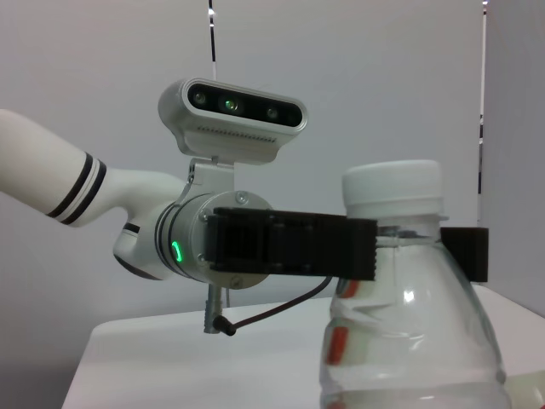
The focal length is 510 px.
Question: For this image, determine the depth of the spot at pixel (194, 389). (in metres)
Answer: I'd say 0.543 m.

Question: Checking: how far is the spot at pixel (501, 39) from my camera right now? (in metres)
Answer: Roughly 0.726 m.

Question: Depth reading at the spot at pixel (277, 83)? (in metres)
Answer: Around 0.736 m.

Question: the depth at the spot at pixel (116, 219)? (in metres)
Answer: It's about 0.737 m away.

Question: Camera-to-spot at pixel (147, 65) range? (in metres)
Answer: It's 0.707 m away.

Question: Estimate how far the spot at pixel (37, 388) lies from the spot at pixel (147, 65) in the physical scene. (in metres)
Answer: Around 0.495 m.

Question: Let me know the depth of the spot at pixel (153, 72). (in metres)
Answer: Estimated at 0.710 m.

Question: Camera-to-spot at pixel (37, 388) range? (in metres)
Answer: It's roughly 0.762 m from the lens.

